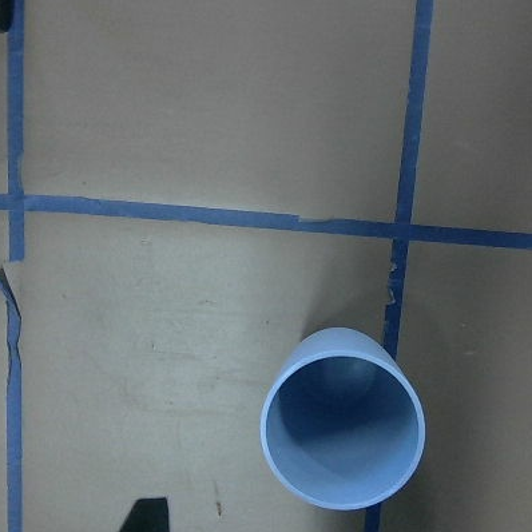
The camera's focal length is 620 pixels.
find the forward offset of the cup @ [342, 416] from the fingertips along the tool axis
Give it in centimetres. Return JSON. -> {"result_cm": 22.7}
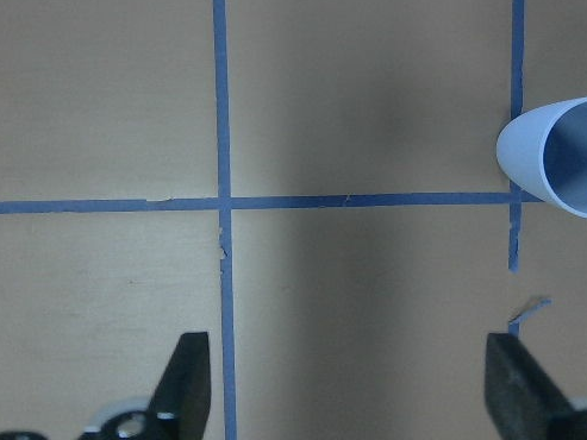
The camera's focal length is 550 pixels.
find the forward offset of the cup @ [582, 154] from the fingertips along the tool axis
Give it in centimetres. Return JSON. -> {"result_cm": 27.9}
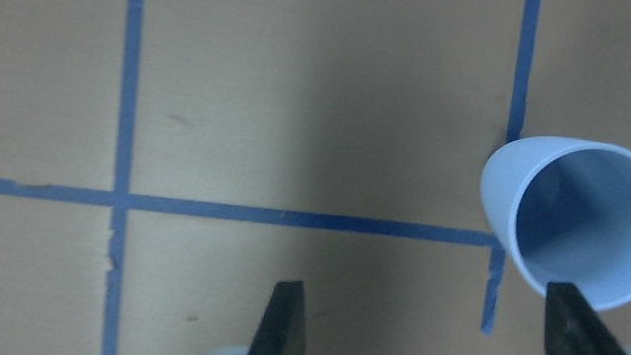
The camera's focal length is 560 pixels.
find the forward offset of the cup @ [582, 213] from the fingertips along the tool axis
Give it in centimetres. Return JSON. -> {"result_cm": 18.4}
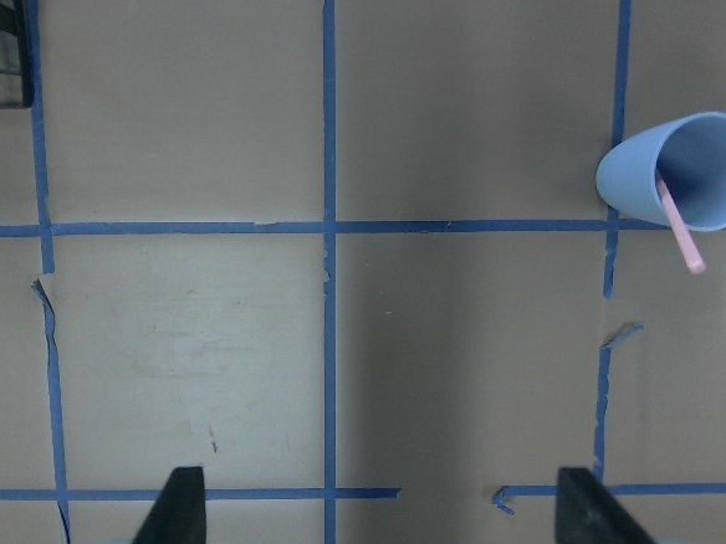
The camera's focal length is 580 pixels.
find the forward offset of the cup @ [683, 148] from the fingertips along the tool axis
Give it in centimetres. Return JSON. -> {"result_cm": 29.7}
